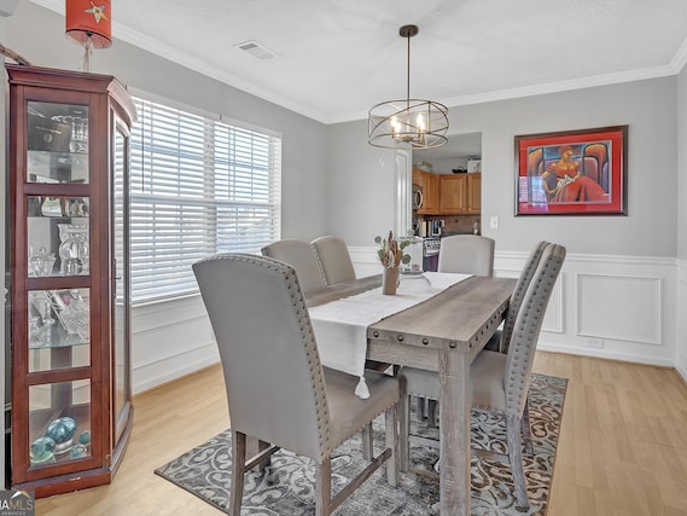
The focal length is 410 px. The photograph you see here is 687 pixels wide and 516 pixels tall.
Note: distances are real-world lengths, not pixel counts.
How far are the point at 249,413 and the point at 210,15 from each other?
242 centimetres

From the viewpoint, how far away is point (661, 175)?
3502 millimetres

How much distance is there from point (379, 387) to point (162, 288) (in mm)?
2110

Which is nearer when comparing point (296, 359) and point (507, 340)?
point (296, 359)

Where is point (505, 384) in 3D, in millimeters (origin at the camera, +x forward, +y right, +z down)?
(1773, 694, 544)

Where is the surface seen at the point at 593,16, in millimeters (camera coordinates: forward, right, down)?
(2619, 1584, -1530)

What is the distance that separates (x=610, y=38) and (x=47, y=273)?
3777 mm

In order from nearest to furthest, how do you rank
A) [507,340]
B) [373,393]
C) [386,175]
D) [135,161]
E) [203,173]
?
[373,393] → [507,340] → [135,161] → [203,173] → [386,175]

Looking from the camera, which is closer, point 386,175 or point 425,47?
point 425,47

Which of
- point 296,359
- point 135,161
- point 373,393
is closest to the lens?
point 296,359

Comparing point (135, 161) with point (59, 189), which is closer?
point (59, 189)

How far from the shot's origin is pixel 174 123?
10.4ft

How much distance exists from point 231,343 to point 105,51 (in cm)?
233

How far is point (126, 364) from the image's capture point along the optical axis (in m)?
2.40

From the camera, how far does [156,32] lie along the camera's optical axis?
2.84 m

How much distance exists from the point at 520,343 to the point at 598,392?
1.80 m

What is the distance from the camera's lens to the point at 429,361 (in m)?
1.55

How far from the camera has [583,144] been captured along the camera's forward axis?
3.75 m

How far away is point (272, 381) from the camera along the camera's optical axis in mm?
1427

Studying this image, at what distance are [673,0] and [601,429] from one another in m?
2.56

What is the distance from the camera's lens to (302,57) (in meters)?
3.26

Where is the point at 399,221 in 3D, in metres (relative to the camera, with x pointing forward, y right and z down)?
(4.93, 0.66, -0.43)

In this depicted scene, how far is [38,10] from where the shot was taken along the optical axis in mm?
2339
